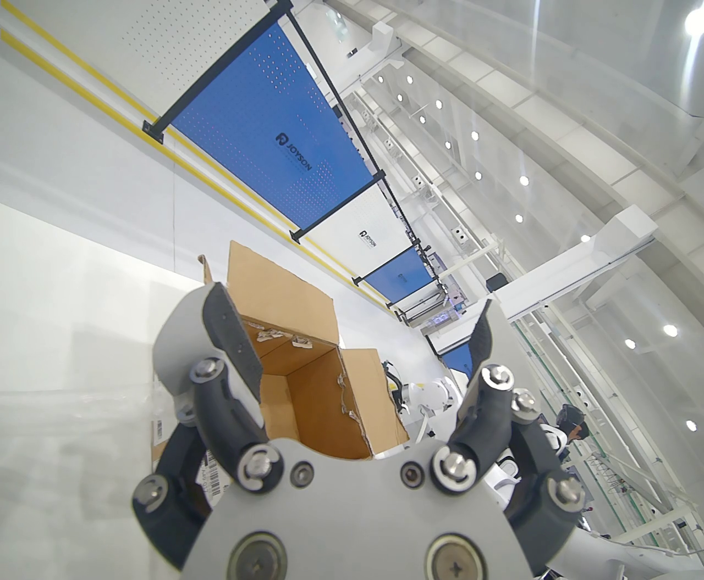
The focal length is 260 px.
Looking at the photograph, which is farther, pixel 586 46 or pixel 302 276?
pixel 586 46

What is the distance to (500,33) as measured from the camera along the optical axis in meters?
5.515

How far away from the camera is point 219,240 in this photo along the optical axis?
172.4cm

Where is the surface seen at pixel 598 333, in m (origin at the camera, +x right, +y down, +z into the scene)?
(6.127, 1.126, 6.389)

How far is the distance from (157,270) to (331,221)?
2.525 meters

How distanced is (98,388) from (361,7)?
1127.7cm

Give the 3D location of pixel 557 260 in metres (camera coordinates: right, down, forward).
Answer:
(4.306, -0.643, 5.516)

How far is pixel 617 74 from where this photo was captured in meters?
4.221

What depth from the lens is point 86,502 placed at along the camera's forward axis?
0.248m

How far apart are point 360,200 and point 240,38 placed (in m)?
1.597

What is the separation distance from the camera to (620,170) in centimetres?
519.7

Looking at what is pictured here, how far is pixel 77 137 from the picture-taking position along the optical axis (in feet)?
3.779

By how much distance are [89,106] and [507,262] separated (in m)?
7.513

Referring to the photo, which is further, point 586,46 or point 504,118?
point 504,118

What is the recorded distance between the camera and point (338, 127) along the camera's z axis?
6.879ft

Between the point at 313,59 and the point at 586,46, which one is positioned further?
the point at 586,46

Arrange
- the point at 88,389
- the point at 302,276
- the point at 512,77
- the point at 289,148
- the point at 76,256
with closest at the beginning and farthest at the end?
the point at 88,389 < the point at 76,256 < the point at 289,148 < the point at 302,276 < the point at 512,77

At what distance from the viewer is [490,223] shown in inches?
275.58

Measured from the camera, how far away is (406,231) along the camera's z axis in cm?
341.7

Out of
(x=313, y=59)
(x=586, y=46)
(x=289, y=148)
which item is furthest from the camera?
(x=586, y=46)

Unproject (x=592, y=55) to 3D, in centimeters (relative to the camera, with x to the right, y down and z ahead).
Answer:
(445.5, -447.8, 434.8)

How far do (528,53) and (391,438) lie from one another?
324.85 inches

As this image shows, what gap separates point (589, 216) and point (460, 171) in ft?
11.106
